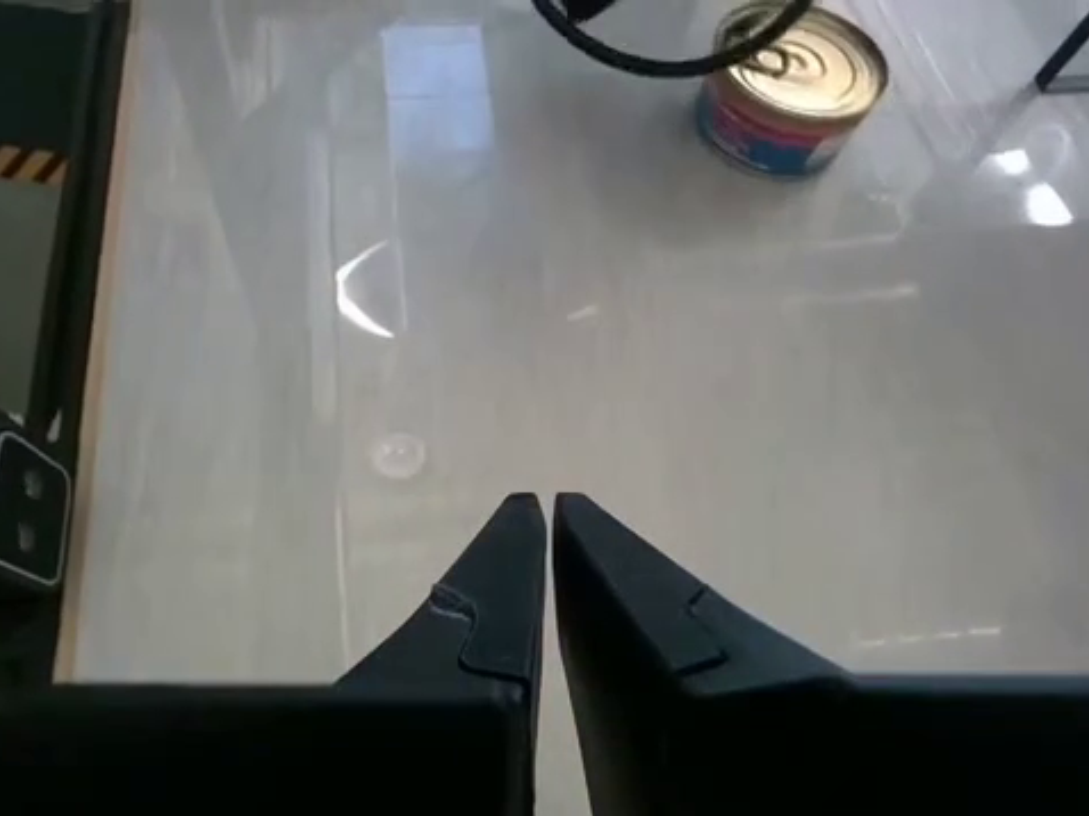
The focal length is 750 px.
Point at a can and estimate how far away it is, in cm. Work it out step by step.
Location: (784, 105)
Edges: (723, 149), (878, 49)
Size in the image = sqrt((878 - 723)^2 + (149 - 49)^2) = 184 px
True size ≈ 9.3 cm
Depth = focal length * true size / size in the image = 750 * 9.3 / 184 = 37.9 cm
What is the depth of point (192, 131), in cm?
36.8
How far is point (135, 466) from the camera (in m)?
0.282
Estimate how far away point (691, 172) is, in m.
0.381
